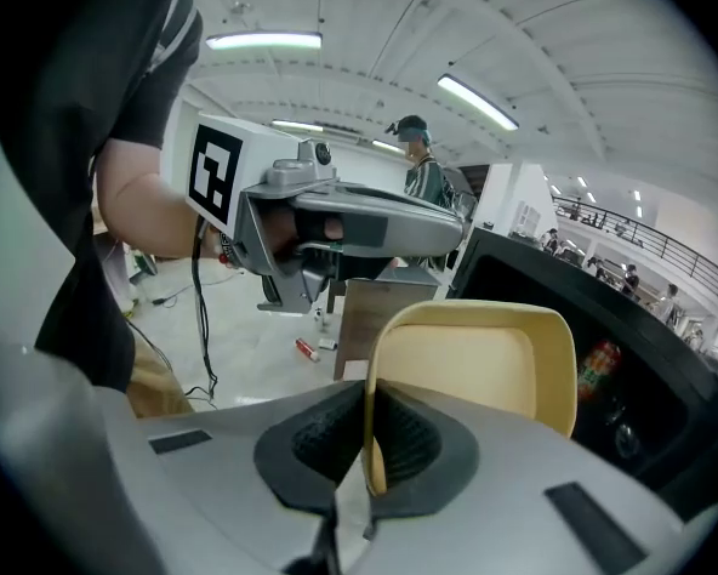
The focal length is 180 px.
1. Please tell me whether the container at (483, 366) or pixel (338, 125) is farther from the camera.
The farther one is pixel (338, 125).
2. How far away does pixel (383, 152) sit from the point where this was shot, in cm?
Close to 457 cm.
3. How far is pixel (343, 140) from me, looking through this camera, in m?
I'd estimate 4.34 m.
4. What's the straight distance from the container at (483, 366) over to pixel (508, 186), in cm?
424 cm or so.
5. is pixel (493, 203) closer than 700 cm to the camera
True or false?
True
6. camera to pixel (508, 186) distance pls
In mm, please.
Close to 2634 mm.
